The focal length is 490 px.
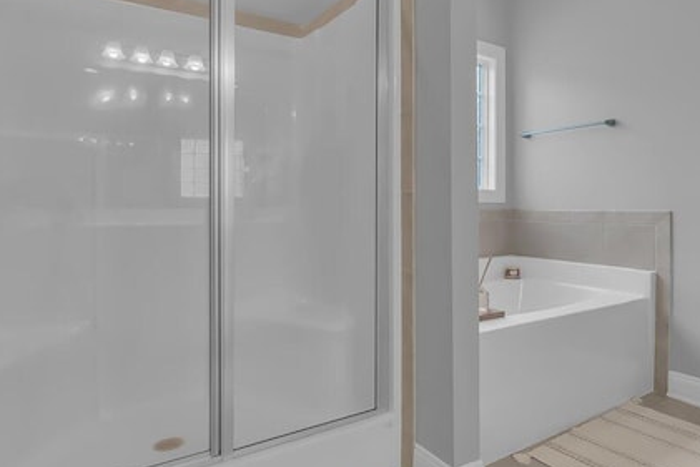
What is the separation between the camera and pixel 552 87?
2842 mm

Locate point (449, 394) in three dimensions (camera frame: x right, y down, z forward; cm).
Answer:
(32, 50, 156)

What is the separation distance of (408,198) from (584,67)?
5.50ft

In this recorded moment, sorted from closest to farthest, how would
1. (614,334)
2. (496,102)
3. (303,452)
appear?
(303,452)
(614,334)
(496,102)

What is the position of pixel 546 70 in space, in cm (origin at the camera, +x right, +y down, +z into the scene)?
(121, -100, 287)

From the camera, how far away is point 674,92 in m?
2.26

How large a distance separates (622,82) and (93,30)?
243 cm

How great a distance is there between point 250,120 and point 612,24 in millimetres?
2099

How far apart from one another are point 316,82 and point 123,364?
116cm

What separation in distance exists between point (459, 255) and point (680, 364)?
1.58 metres

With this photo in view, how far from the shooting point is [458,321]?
155 centimetres

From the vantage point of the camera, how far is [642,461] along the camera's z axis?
1745 mm

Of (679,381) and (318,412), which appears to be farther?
(679,381)

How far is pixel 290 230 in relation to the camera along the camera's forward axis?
1.74 metres

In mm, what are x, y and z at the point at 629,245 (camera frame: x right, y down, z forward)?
(1472, 60, 2483)

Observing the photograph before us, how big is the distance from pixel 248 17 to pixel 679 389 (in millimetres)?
2519

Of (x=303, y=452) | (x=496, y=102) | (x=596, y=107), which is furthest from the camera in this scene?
(x=496, y=102)

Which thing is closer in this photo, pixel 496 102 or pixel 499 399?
pixel 499 399

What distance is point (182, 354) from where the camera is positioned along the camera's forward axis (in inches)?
65.8

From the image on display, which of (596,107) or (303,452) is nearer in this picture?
(303,452)

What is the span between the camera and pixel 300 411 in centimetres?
171

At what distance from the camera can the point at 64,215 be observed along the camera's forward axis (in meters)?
1.60

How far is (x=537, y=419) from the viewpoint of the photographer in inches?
75.1
